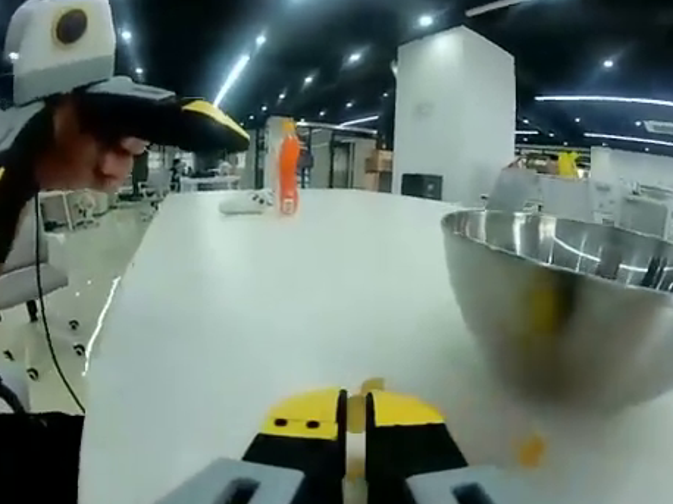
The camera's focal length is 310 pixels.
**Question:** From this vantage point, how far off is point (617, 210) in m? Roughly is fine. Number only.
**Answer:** 1.5

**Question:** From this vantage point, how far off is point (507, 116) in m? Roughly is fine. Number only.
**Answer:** 3.0

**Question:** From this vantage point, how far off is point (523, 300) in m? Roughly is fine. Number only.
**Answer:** 0.1

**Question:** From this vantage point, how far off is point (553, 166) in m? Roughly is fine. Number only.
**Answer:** 2.0

